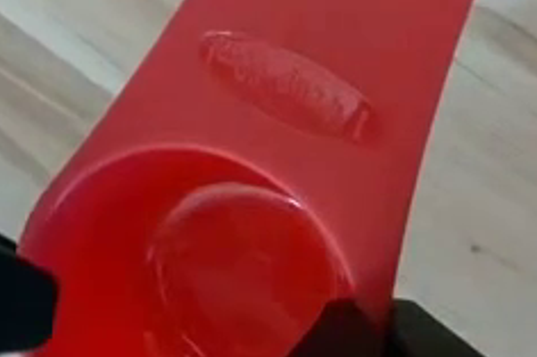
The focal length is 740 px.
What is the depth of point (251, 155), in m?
0.10
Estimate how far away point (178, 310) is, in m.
0.13
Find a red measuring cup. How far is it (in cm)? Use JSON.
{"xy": [219, 217], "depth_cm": 12.5}
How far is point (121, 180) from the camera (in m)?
0.12
